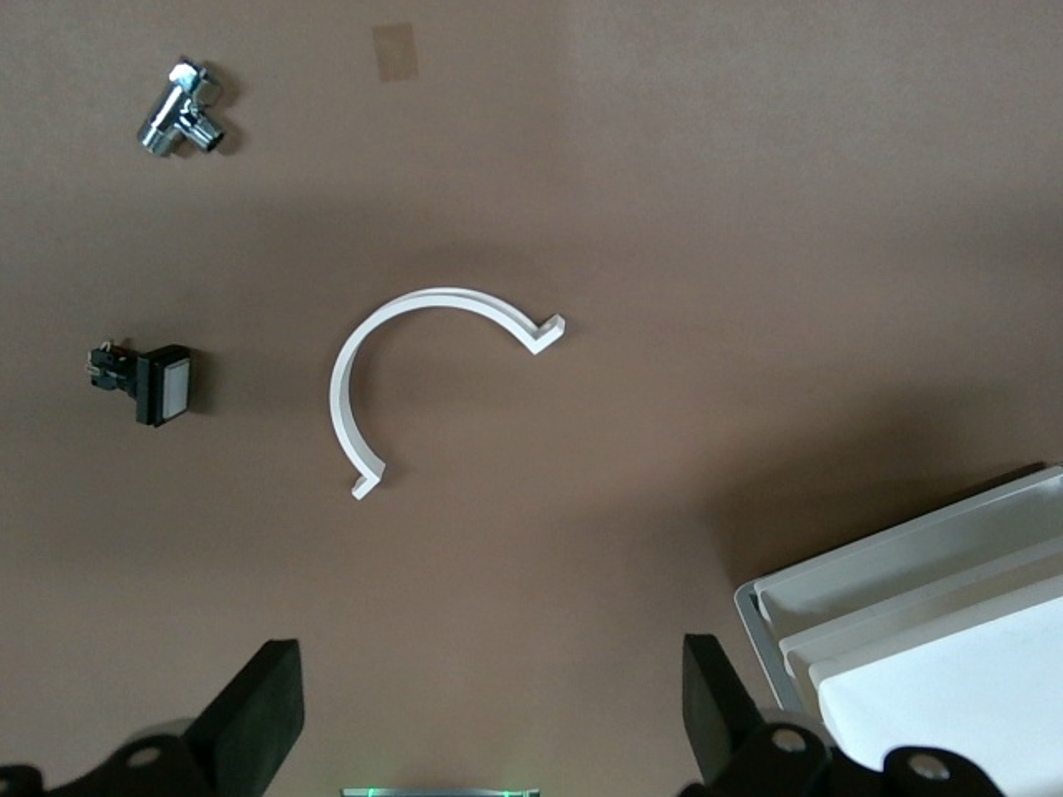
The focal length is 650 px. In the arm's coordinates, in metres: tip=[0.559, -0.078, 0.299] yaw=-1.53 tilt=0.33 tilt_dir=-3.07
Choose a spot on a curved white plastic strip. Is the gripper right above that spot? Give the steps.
Curved white plastic strip: at (477, 303)
Spot straight below the gripper: (515, 327)
Error right in the image ≈ -0.024 m
Error up in the image ≈ 0.016 m
Image right, in the arm's axes = (cos(yaw), sin(yaw)) = (cos(-1.53), sin(-1.53)) = (0.041, -0.999)
Image up, in the arm's axes = (-sin(yaw), cos(yaw)) = (0.999, 0.041)
Move = error right * image right + error up * image up = -0.024 * (0.041, -0.999) + 0.016 * (0.999, 0.041) = (0.015, 0.025) m
New position = tip + move = (0.559, -0.078) + (0.015, 0.025) = (0.574, -0.053) m
Length of the move = sqrt(0.015^2 + 0.025^2) = 0.029 m
Lined up (within 0.02 m)? 0.029 >= 0.02, so no
